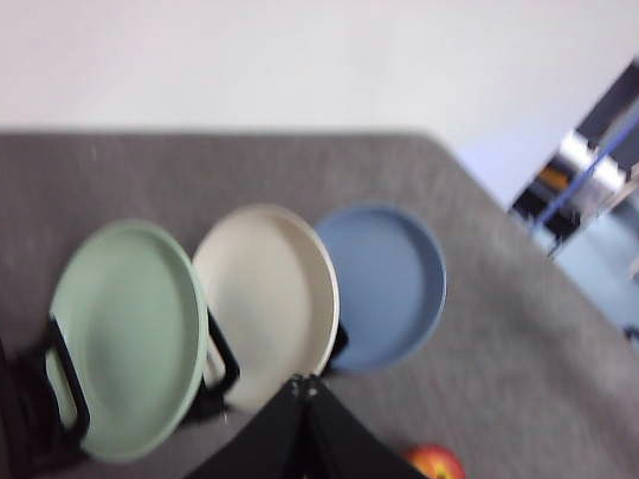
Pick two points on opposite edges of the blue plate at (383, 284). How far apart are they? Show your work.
Actual size ≈ 18.1 cm
Edge pixels: (375, 205), (393, 363)
Apparent size = √((393 - 375)² + (363 - 205)²) = 159 px
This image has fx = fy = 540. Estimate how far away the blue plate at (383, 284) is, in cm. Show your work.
Distance = focal length · actual size / apparent size = 540 · 18.1 / 159 = 61.5 cm
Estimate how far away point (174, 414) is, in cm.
40.2
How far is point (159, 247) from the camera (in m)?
0.446
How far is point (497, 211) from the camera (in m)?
1.061
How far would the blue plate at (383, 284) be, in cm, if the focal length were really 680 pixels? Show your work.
Distance = focal length · actual size / apparent size = 680 · 18.1 / 159 = 77.4 cm
